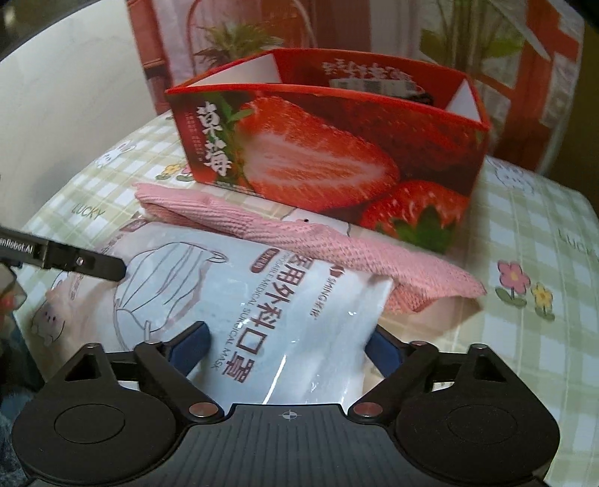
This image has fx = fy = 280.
Estimate, in the real 3D scene, the distance from the spot at pixel x=426, y=190 to the spot at pixel x=249, y=42. Answer in centimeters. Number only. -> 57.4
What's the camera's distance to the spot at pixel x=206, y=152, in centimeters? Number only. -> 29.1
Estimate depth: the spot at pixel x=249, y=42. Answer in centimeters. Number only. -> 49.7
